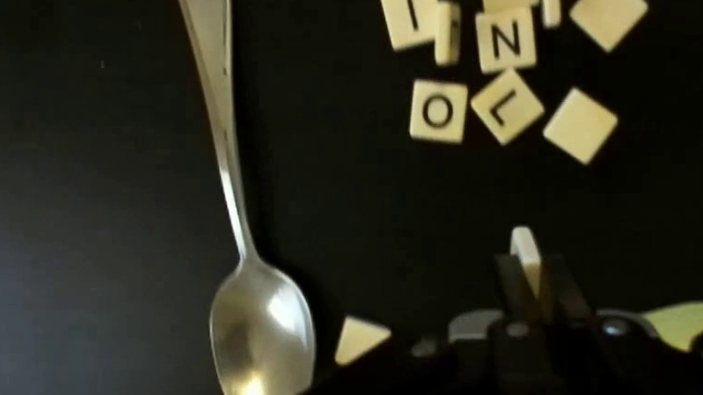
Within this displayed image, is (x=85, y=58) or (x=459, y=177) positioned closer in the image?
(x=459, y=177)

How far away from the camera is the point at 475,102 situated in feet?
0.772

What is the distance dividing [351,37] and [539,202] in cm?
9.0

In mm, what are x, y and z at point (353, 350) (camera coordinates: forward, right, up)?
(264, 1, -60)

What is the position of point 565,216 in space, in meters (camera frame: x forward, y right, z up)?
(0.239, 0.078, -0.007)

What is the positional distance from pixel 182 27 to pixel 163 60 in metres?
0.015

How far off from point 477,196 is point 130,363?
16.3cm

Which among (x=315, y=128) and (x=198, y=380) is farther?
(x=198, y=380)

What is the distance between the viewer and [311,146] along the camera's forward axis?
0.830 feet

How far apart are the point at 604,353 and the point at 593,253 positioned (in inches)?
5.20

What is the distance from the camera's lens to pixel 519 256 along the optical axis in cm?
16.6

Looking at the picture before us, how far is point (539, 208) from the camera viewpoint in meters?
0.240

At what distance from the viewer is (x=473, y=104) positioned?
0.773 feet

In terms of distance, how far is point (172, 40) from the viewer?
0.838 ft

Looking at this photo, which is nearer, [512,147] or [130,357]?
[512,147]

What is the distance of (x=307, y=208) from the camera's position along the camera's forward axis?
0.259 metres

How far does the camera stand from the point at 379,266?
258 millimetres

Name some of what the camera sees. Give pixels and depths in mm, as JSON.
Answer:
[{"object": "metal spoon", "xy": [264, 334], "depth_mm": 260}]
